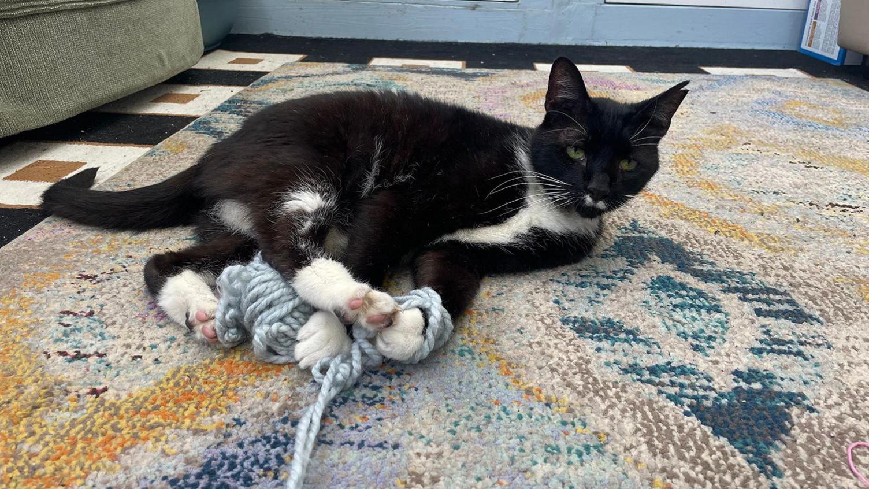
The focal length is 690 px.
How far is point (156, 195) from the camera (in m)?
0.757
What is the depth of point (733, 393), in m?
0.563
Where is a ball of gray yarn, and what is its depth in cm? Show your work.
Pixel: (260, 311)
Edges: (229, 266), (294, 361)
Apparent span = √((294 - 229)² + (361 - 266)²) = 115 px
Real span ≈ 9.9 cm
Distance = focal length × real span / apparent span = 690 × 9.9 / 115 = 59.4 cm
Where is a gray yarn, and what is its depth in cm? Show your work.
Pixel: (280, 330)
Edges: (217, 310), (422, 358)
Apparent span = √((422 - 217)² + (358 - 310)²) = 211 px
Real span ≈ 18.1 cm
Distance = focal length × real span / apparent span = 690 × 18.1 / 211 = 59.2 cm
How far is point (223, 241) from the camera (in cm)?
70.9
